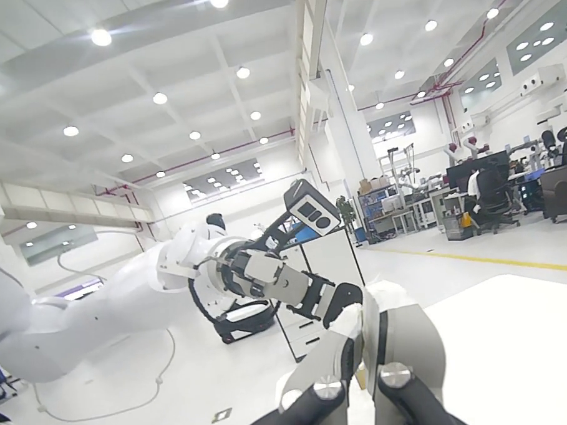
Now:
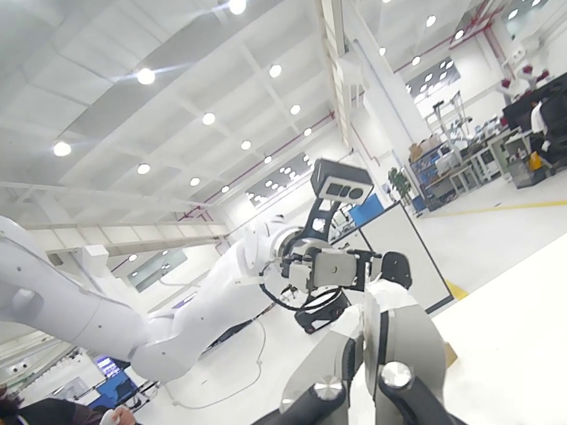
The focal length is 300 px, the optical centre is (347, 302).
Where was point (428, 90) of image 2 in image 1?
[385, 135]
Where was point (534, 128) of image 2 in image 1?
[470, 191]
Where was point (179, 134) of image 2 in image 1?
[125, 106]
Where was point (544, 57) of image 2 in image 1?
[488, 133]
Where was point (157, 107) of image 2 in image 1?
[107, 71]
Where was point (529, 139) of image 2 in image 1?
[464, 200]
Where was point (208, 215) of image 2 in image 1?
[133, 197]
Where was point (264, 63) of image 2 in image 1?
[233, 62]
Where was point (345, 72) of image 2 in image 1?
[313, 96]
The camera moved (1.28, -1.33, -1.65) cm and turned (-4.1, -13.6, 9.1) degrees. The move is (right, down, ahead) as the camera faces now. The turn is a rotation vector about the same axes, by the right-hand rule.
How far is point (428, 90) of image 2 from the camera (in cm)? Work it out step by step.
Same point in image 1: (385, 135)
Lens distortion: too large to triangulate
Estimated depth ≈ 573.6 cm
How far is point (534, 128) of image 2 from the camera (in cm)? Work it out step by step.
Same point in image 1: (470, 191)
Lens distortion: too large to triangulate
Estimated depth ≈ 338.6 cm
